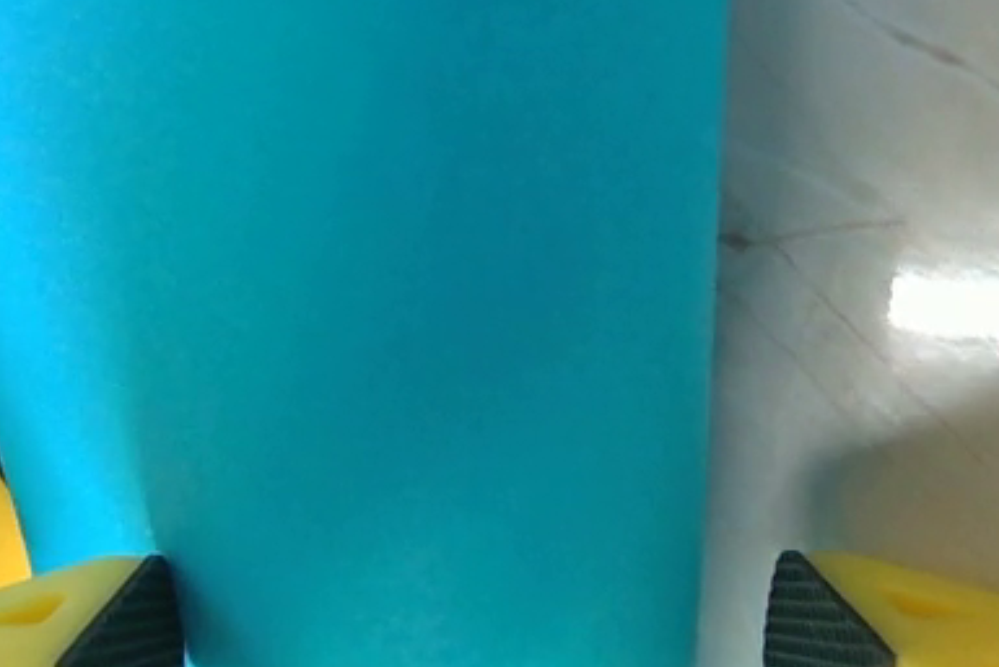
> What's the move from fingertips to the paper at (338, 164), per gripper axis?
To bring the fingertips to the paper at (338, 164), the gripper must move 0.4 in left, 1.8 in up and 0.2 in back.
